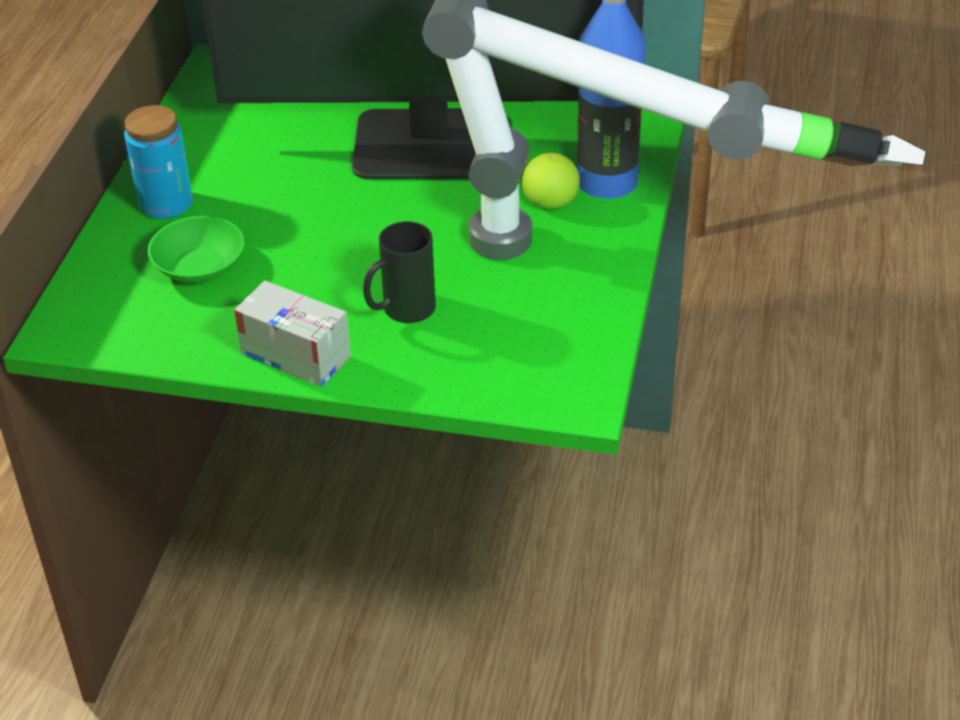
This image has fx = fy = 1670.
Measure the width of the box from the image. (Unit: metres) -> 0.10 m, roughly.
need distance the box at column 293, row 333 to the mug at column 404, row 273
(Unit: metres) -> The distance is about 0.17 m.
I'm curious how long the box is. (Unit: metres) -> Maybe 0.16 m.
